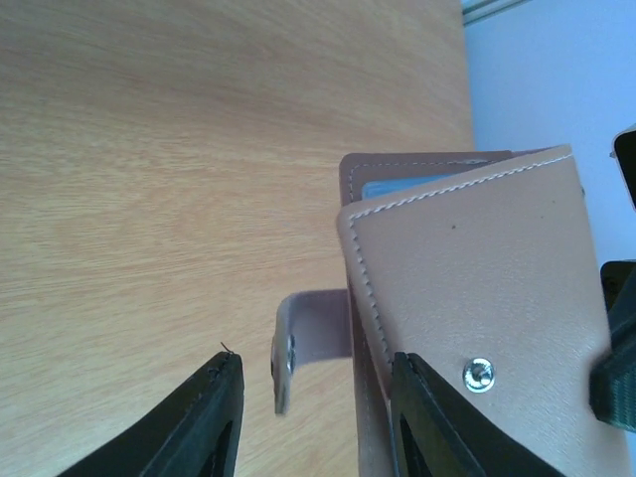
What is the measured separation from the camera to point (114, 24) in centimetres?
21.8

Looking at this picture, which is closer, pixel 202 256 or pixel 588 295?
pixel 588 295

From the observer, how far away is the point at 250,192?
287mm

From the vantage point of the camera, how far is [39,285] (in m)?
0.184

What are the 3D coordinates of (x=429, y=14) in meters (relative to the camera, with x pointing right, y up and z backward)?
(0.167, 0.321, -0.560)

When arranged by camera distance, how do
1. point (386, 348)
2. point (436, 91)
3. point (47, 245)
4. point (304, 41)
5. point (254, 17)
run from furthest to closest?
point (436, 91) > point (304, 41) > point (254, 17) > point (47, 245) > point (386, 348)

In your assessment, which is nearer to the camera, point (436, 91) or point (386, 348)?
point (386, 348)

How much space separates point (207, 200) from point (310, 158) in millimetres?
115

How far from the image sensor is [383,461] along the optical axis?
3.88 inches

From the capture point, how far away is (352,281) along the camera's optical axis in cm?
9.4

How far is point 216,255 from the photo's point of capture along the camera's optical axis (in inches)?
10.26

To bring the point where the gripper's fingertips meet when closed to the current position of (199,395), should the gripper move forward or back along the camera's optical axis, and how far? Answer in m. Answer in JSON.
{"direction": "back", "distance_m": 0.026}

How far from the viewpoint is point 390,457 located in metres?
0.098

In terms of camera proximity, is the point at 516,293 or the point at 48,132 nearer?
the point at 516,293

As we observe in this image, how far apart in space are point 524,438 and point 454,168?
0.246 ft

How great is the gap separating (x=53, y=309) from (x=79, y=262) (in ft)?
0.083

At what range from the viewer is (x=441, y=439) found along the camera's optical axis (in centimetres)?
6.2

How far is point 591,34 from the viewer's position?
58.4 centimetres

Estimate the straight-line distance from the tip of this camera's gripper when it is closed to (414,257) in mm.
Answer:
37

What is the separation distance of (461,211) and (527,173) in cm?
2.3

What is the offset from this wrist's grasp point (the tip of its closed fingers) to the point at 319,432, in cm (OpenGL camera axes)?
(0.3, -13.3, -23.2)

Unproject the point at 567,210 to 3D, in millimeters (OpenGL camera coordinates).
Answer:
(71, 7, -108)

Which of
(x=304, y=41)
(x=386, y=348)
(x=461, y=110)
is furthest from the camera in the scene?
(x=461, y=110)

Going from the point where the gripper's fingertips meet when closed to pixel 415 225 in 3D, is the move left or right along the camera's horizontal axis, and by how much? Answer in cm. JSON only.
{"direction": "right", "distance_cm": 2.4}

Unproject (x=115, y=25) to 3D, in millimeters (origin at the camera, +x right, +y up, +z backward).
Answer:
(-113, 119, -219)

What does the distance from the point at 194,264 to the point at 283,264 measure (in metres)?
0.080

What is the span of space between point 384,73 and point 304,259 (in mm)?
256
